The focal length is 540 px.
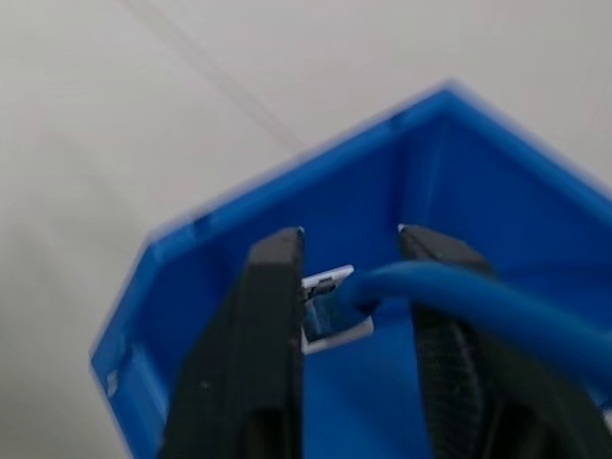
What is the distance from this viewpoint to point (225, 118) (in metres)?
0.331

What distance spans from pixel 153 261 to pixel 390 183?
0.097 metres

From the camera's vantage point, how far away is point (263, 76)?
356 mm

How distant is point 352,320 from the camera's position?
0.308 feet

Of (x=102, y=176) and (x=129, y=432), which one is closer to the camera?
(x=129, y=432)

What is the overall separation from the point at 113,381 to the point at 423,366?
0.395 feet

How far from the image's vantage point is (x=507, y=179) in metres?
0.196

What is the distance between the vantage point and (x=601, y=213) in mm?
167

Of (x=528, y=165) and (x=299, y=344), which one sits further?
(x=528, y=165)

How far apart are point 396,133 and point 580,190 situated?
2.51 inches

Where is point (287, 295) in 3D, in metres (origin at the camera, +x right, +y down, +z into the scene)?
(-0.002, 0.009, 0.071)

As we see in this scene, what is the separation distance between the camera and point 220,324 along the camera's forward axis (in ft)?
0.223

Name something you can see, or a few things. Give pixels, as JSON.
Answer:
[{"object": "blue cable", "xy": [520, 317]}]

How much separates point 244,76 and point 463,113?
0.198 metres

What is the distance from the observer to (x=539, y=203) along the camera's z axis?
18.8 centimetres

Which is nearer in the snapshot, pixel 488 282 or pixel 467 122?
pixel 488 282

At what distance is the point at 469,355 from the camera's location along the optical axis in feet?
0.213

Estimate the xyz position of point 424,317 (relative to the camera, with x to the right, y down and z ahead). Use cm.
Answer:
(1.7, 1.3, 7.8)
